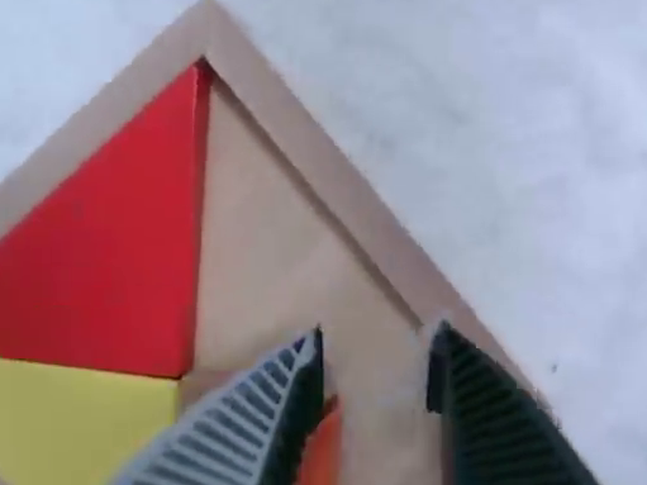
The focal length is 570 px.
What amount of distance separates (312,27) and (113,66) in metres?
0.046

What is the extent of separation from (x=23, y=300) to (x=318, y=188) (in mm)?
70

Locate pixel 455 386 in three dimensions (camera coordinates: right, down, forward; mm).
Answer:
(24, 27, 105)

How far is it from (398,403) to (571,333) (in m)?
0.041

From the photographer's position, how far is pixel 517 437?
9.2 cm

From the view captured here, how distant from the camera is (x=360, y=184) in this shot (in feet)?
0.392

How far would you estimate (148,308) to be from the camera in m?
0.126

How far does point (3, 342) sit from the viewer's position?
0.131m

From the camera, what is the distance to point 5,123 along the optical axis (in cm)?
13.7

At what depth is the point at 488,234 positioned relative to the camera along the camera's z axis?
0.408 feet

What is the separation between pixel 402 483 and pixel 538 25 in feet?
0.343

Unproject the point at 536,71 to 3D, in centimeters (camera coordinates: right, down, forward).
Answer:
(4.5, -3.7, 12.1)

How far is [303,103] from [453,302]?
55mm

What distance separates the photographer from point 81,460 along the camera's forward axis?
13.1cm

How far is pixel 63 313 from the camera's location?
0.422ft

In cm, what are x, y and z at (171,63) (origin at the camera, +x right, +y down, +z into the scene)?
(-3.2, -3.7, 12.2)

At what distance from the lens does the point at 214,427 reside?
0.096 metres

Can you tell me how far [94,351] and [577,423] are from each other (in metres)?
0.108
